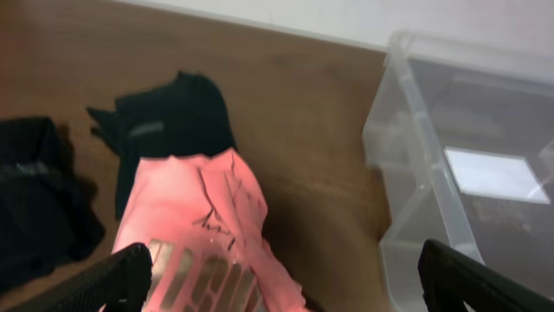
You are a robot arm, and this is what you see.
Q1. Gust hitting the container near x=459, y=129 on its outward-facing side: would it move right or left in the photo?
A1. left

Q2. If the robot grabbed at the view's centre and missed the container near x=459, y=129, on which side of the container near x=459, y=129 did that attempt land, left or right?
A2. left

